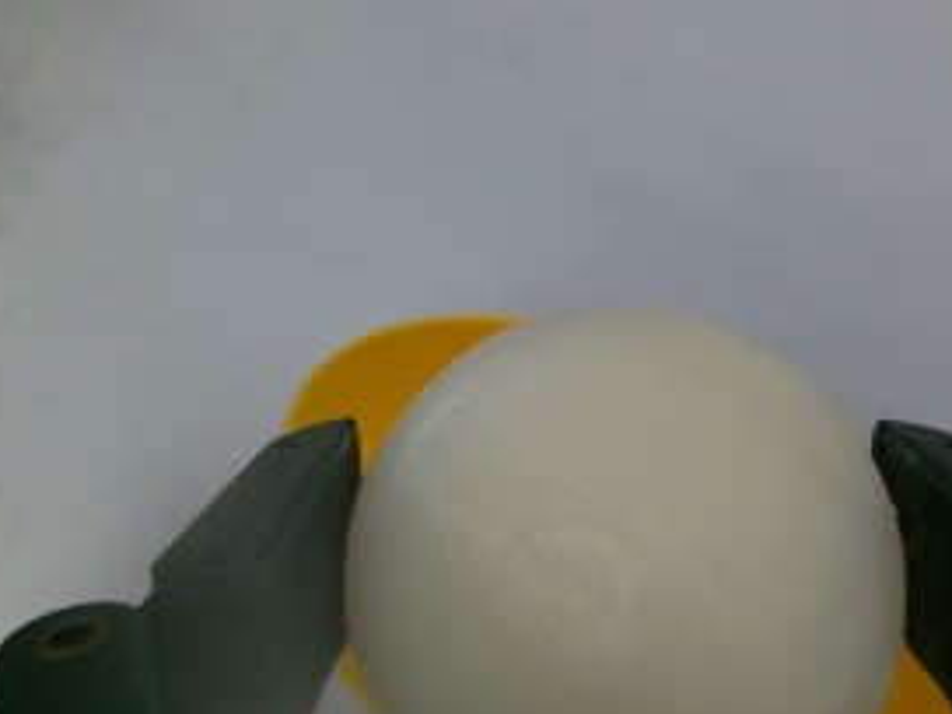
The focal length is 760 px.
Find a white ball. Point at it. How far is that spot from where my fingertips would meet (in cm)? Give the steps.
Where the fingertips would meet: pixel (608, 463), depth ≈ 11.2 cm
White ball: pixel (624, 575), depth ≈ 7.4 cm
Forward = object depth - fingertip depth = 7.4 - 11.2 = -3.8 cm
Right of the fingertips ≈ -0.1 cm
Down from the fingertips ≈ 0.9 cm
Distance = √(forward² + right² + down²) = √((-3.8)² + (-0.1)² + 0.9²) = 3.9 cm
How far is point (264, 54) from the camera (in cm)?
26.3
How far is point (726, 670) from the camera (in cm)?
7.2
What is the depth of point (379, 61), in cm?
25.6
